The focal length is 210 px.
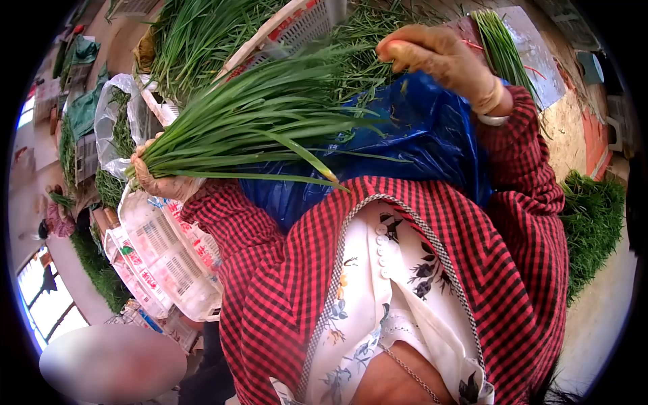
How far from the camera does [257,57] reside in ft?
1.34

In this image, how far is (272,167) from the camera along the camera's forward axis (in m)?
0.37

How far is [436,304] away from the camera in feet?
0.48

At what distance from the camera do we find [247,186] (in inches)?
14.49

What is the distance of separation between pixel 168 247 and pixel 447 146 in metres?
1.23

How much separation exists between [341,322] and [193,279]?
110.1 cm

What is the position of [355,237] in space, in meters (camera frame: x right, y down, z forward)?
(0.030, 0.033, 0.211)

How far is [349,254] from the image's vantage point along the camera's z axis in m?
0.20

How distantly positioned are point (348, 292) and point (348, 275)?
0.02m

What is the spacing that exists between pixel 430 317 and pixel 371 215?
0.12 metres

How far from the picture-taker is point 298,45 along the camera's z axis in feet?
1.66

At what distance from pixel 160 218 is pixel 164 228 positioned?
0.06 metres

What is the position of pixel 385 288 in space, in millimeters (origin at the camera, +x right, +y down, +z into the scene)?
(54, 75, 172)

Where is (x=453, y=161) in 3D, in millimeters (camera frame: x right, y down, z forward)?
(223, -77, 308)

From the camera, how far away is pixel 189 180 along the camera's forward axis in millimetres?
269

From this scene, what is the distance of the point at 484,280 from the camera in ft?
0.43

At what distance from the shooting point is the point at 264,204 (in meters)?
0.39
